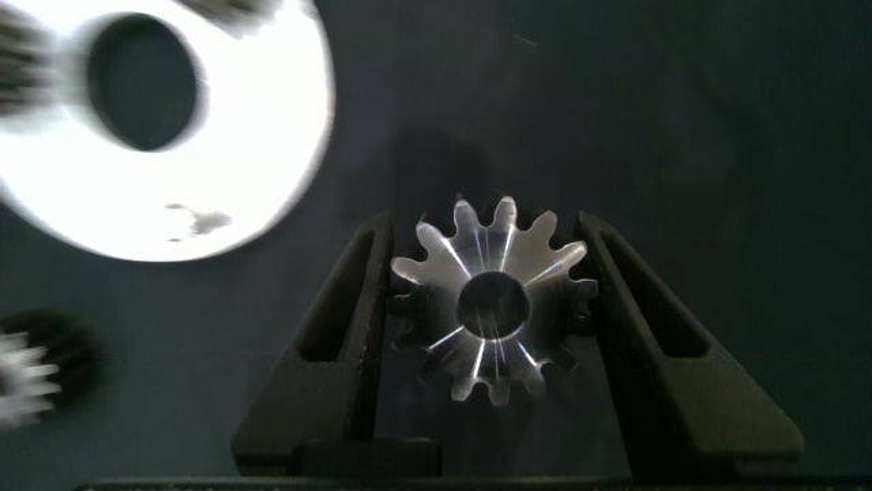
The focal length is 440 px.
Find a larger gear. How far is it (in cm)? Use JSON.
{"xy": [504, 315], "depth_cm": 9.9}
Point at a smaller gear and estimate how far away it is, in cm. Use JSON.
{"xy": [25, 388], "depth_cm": 17.1}
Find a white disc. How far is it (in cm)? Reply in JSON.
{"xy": [173, 203], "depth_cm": 17.7}
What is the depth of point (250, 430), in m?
0.065
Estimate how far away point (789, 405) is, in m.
0.210
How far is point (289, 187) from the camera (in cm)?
17.8
